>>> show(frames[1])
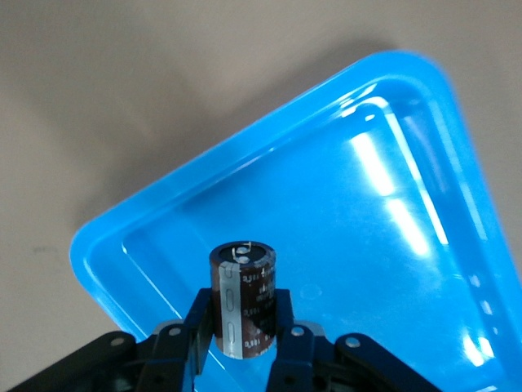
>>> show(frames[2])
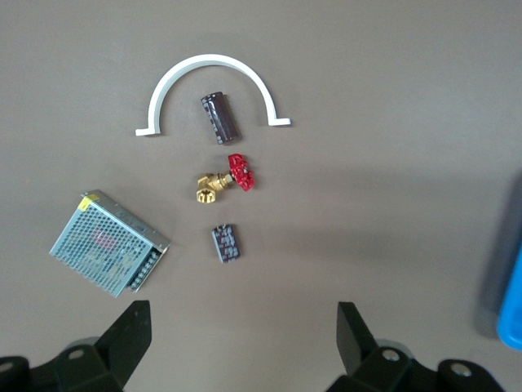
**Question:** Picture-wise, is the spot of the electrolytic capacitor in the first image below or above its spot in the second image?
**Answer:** Below.

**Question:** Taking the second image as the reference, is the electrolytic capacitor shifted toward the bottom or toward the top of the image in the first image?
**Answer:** Toward the bottom.

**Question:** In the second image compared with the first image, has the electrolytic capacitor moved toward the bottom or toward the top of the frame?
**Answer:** Toward the top.

